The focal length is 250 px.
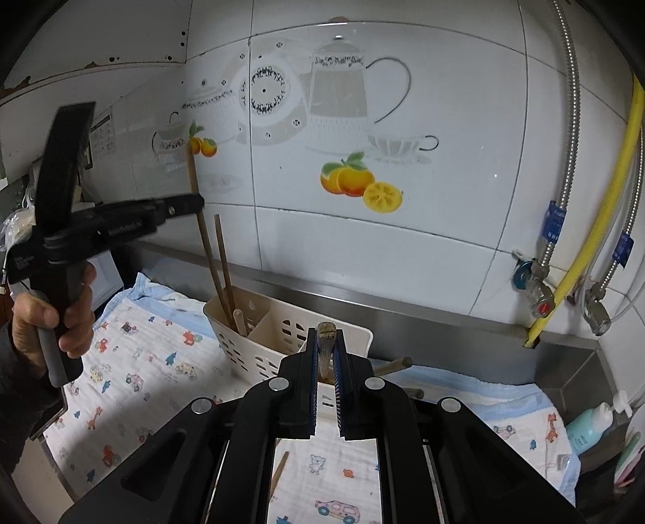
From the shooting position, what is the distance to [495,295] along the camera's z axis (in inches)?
11.12

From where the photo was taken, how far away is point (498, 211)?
0.748ft

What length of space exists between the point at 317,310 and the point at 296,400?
0.959 ft

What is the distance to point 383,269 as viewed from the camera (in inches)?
12.83

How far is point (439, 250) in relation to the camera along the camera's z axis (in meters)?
0.28

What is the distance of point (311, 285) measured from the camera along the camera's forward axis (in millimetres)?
371

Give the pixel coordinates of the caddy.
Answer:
[262,343]

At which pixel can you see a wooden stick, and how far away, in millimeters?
(325, 343), 114 millimeters

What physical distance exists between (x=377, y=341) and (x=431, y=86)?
0.35 metres

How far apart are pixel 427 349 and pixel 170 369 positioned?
0.42 metres

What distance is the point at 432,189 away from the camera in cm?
24.7

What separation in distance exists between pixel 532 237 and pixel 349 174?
0.24 metres

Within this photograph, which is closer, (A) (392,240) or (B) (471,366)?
(A) (392,240)

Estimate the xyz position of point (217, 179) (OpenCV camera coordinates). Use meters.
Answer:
(-0.159, -0.143, 0.335)

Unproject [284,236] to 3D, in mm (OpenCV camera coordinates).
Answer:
(-54, -55, 351)

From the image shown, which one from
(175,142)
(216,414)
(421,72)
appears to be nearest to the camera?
(216,414)

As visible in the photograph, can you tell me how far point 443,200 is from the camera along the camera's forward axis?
0.816 feet

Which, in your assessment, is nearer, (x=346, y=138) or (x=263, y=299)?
(x=346, y=138)

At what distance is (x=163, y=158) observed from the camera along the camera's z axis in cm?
34.2
